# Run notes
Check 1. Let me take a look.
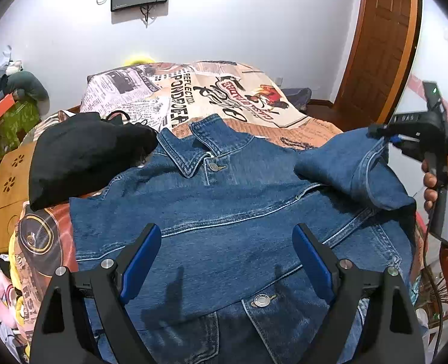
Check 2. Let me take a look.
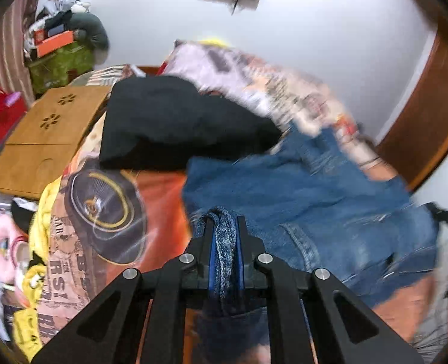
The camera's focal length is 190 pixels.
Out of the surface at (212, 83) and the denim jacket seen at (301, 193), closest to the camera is the denim jacket seen at (301, 193).
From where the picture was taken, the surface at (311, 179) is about 26.7 centimetres away.
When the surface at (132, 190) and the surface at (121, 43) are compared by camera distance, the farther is the surface at (121, 43).
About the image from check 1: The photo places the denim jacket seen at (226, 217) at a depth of 23.1 centimetres.
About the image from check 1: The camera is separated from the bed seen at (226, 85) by 58.9 centimetres.
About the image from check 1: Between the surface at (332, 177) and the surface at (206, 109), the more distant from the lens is the surface at (206, 109).
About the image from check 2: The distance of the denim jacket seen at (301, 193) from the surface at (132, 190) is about 22.8 centimetres.
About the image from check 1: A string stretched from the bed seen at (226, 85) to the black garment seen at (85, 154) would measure 52.2 centimetres.
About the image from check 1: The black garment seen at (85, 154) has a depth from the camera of 22.4 centimetres.
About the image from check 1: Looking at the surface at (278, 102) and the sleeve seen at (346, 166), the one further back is the surface at (278, 102).
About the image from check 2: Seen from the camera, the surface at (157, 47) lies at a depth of 105.1 centimetres.
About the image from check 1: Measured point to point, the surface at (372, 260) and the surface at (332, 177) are 12.1 centimetres apart.
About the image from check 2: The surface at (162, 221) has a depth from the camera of 21.2 centimetres.
